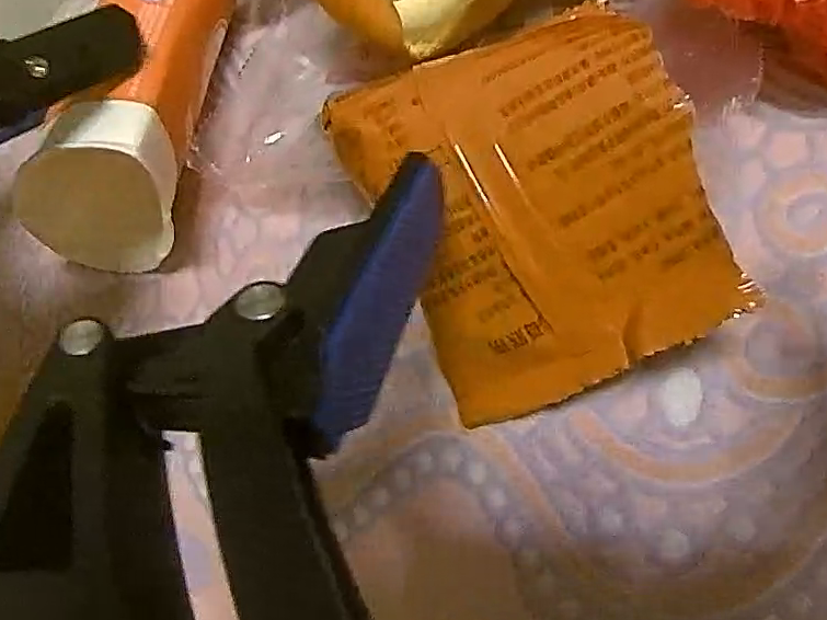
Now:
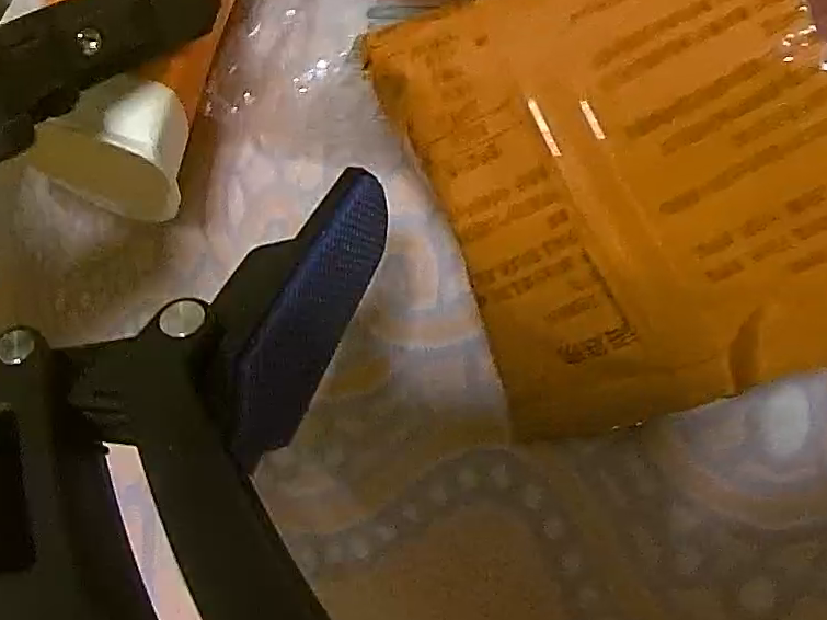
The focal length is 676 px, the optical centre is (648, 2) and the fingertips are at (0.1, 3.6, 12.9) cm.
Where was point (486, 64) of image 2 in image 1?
[420, 118]
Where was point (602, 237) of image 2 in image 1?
[515, 248]
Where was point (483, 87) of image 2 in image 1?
[418, 136]
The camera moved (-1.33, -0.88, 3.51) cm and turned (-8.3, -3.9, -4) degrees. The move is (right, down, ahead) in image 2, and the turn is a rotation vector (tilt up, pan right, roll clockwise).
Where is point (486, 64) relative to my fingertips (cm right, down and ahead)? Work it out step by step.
Same point in image 1: (420, 118)
Lens distortion: too large to triangulate
Estimated depth ≈ 11.1 cm
Right of the camera = (x - centre x) × depth / focal length = (486 - 648) × 11.1 / 676 = -2.7 cm
Down from the camera = (y - centre y) × depth / focal length = (64 - 2) × 11.1 / 676 = 1.0 cm
From the fingertips = (right, down, depth) - fingertips = (-2.7, 1.0, 11.1) - (0.1, 3.6, 12.9) = (-2.8, -2.6, -1.8) cm
If I closed now, would that point be between the fingertips? no
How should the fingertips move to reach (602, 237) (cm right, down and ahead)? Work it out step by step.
Same point in image 1: (515, 248)
Lens distortion: large, but it has little effect on this depth
Without the rotation = (515, 248) rotated by (8.3, 3.9, 4) degrees = (554, 132)
Disparity in y = 132 - 237 = -105 px
Pixels from centre = 132 - 2 = 130 px
Depth = (focal length × move down - pixels from centre × move ahead) / disparity = (676 × (-0.88) - 130 × 3.51) / (-105) = (-594.88 - 456.3) / (-105) = -1051.18 / (-105) = 10.0 cm
Right of the camera = (x - centre x) × depth / focal length = (602 - 648) × 10.0 / 676 = -0.7 cm
Down from the camera = (y - centre y) × depth / focal length = (237 - 2) × 10.0 / 676 = 3.5 cm
From the fingertips = (right, down, depth) - fingertips = (-0.7, 3.5, 10.0) - (0.1, 3.6, 12.9) = (-0.8, -0.1, -2.9) cm
If I closed now, would that point be between the fingertips? maybe
